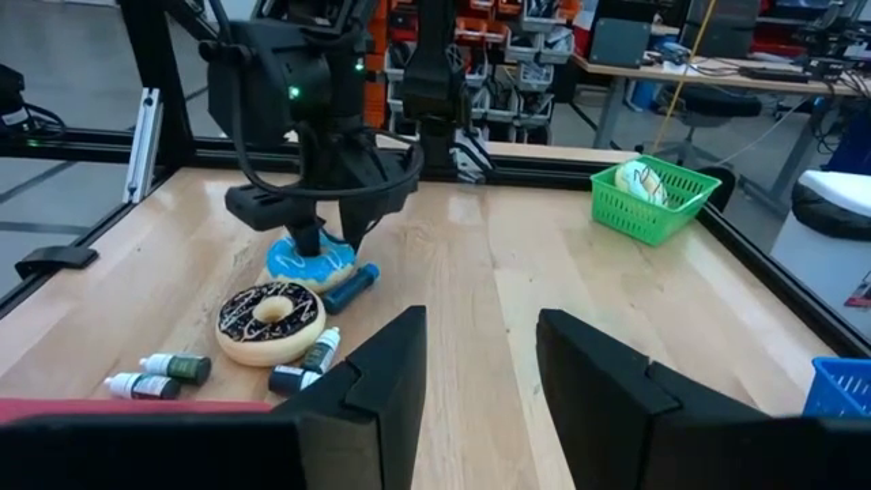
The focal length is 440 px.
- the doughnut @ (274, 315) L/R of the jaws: Left
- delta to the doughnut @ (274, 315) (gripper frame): 140mm to the left, 117mm down and 210mm forward
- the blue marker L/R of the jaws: Left
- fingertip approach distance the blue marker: 250mm
